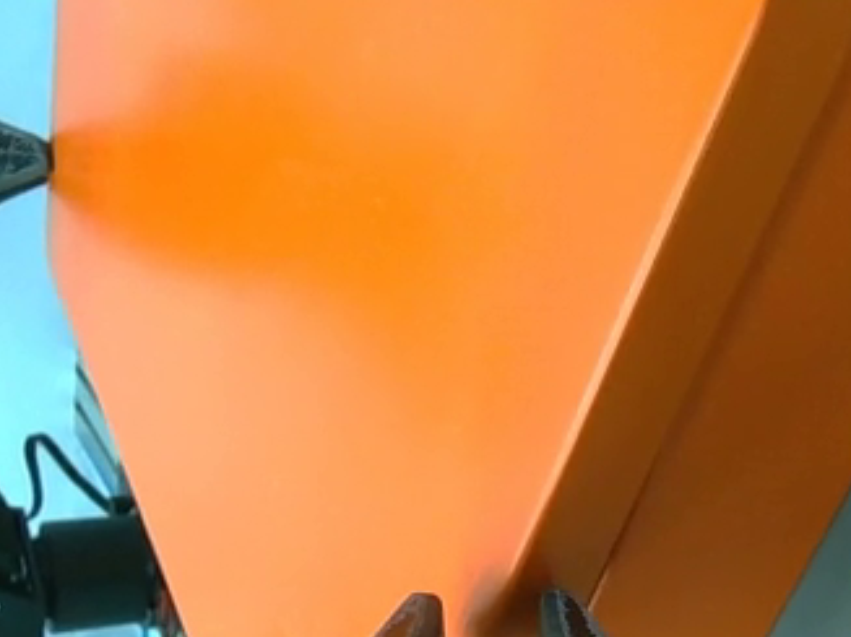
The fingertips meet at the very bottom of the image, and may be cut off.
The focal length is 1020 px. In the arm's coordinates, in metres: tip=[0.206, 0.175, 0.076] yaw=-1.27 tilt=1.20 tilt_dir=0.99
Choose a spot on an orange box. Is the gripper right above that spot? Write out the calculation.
Orange box: at (529, 204)
Where the gripper would land: (693, 588)
Offset right in the picture: about 0.001 m
Offset up in the picture: about 0.058 m
Picture right, in the arm's axes = (cos(yaw), sin(yaw)) = (cos(-1.27), sin(-1.27)) = (0.296, -0.955)
Picture up, in the arm's axes = (-sin(yaw), cos(yaw)) = (0.955, 0.296)
Move = offset right * picture right + offset up * picture up = 0.001 * (0.296, -0.955) + 0.058 * (0.955, 0.296) = (0.056, 0.016) m
Goal = tip + move = (0.206, 0.175) + (0.056, 0.016) = (0.262, 0.191) m
Length of the move = sqrt(0.056^2 + 0.016^2) = 0.058 m
Lined up (within 0.02 m)? 0.058 >= 0.02, so no
